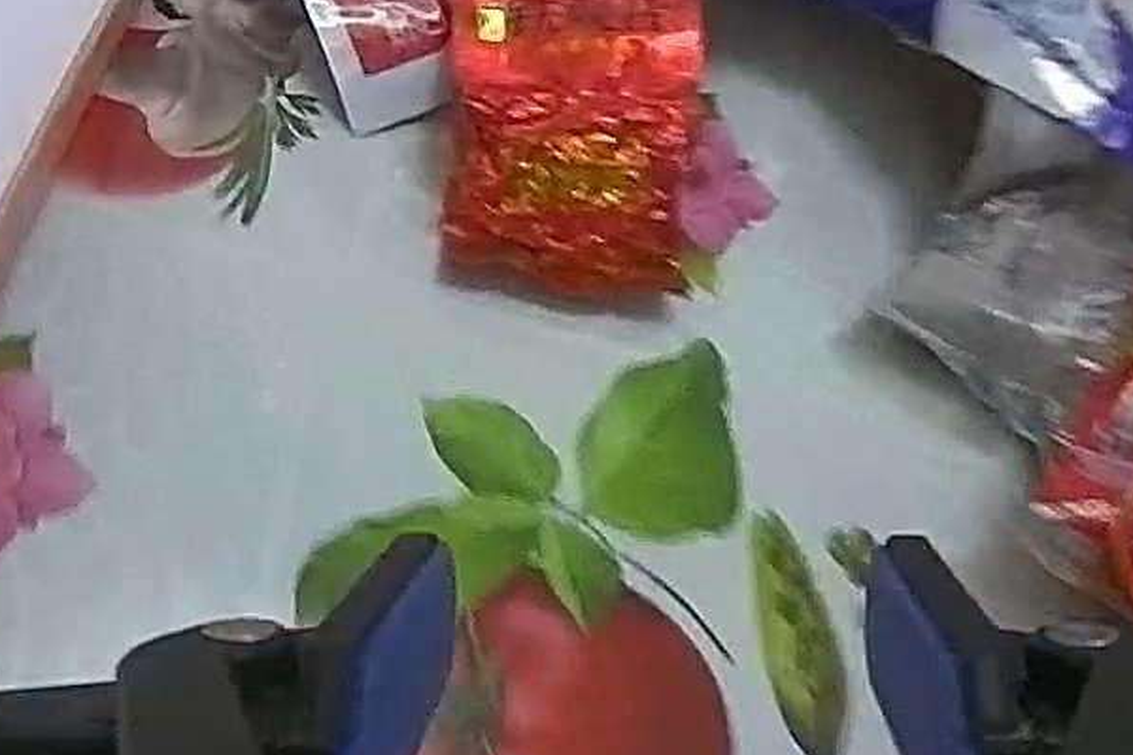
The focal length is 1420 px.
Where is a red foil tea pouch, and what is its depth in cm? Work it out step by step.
Location: (576, 46)
Endpoints: (451, 68), (700, 79)
Apparent size = sqrt((700 - 451)^2 + (79 - 68)^2) = 249 px
Actual size ≈ 5.6 cm
Depth = focal length * actual size / apparent size = 1420 * 5.6 / 249 = 31.9 cm
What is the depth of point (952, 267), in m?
0.330
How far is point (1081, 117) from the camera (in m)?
0.338
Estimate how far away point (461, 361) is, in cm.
28.5
